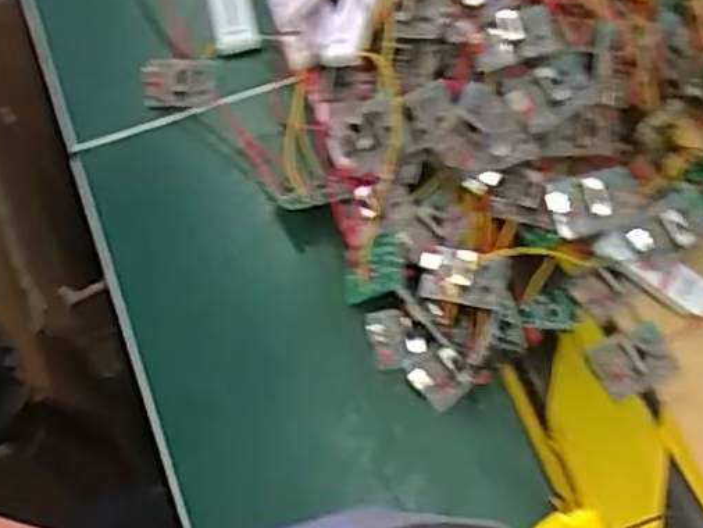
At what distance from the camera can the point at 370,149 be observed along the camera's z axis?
1.295 ft

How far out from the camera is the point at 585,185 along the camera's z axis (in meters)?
0.380

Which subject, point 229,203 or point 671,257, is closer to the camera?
point 671,257

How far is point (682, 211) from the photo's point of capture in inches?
14.79

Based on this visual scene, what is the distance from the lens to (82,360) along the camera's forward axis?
2.384 ft

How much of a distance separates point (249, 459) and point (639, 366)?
0.177 metres

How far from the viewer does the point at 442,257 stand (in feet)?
1.281

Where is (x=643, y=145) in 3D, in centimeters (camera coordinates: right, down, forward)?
(13.0, -5.3, 38.4)

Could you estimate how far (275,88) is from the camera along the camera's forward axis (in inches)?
18.40

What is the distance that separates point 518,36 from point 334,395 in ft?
0.588

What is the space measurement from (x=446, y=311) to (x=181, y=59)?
19.8 cm

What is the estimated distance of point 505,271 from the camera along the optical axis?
386mm

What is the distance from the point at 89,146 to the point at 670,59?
0.943 ft

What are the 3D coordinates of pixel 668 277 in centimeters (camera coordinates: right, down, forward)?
(14.1, 0.6, 38.2)

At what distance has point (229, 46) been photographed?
475 mm

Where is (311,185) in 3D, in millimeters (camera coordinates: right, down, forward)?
(-19, -38, 430)

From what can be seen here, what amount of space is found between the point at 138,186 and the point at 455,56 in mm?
170

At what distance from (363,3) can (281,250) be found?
12.3cm

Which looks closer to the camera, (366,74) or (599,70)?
(599,70)

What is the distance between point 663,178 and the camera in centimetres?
39.5

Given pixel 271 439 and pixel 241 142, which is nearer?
pixel 271 439
